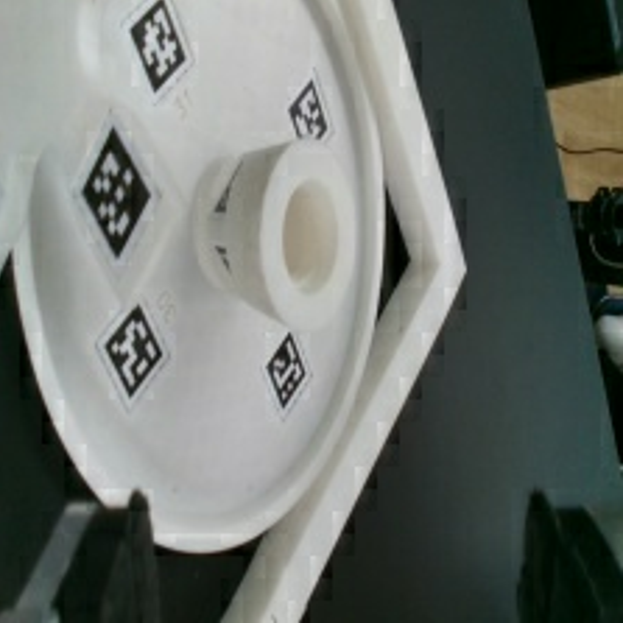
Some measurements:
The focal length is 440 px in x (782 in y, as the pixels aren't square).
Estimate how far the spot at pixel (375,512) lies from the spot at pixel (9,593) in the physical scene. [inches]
8.7 in
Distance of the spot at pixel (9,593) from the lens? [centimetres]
21.1 cm
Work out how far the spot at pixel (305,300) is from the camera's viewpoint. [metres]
0.170 m
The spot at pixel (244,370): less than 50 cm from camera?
yes
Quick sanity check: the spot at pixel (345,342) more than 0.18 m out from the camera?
yes
